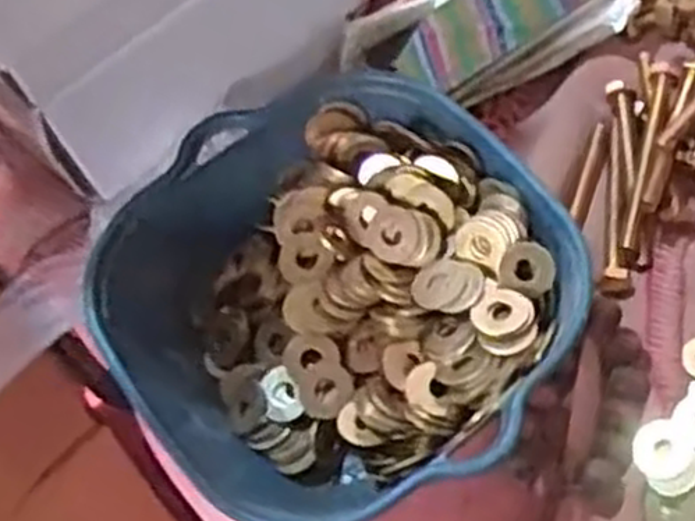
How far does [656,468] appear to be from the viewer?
1.374ft

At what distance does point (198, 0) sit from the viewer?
1.560 feet

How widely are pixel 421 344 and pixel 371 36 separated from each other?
206 millimetres

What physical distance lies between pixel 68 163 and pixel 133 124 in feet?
0.120

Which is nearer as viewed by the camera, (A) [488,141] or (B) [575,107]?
(A) [488,141]

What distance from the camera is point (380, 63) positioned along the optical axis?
1.892 ft

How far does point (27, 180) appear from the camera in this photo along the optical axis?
1.873 feet

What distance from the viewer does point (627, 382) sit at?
17.54 inches

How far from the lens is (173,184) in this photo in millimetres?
464

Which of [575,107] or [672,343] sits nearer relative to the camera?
[672,343]

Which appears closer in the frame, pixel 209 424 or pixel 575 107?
pixel 209 424

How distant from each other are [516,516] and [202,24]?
0.872 feet

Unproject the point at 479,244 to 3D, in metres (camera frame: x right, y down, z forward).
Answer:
(0.057, -0.007, 0.435)

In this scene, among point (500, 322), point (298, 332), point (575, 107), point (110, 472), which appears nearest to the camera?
point (500, 322)

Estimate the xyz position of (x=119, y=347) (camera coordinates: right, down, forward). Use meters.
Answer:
(-0.094, 0.037, 0.444)

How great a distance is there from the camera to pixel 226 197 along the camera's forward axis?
0.480 meters

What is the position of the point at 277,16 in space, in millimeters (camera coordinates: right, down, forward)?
(-34, -123, 520)

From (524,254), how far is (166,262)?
6.26 inches

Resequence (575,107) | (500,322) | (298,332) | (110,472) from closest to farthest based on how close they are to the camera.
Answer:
(500,322), (298,332), (575,107), (110,472)

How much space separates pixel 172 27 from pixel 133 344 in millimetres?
143

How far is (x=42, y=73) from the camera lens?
1.468 feet

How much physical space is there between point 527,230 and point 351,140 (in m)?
0.102

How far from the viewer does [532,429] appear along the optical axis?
1.448 ft
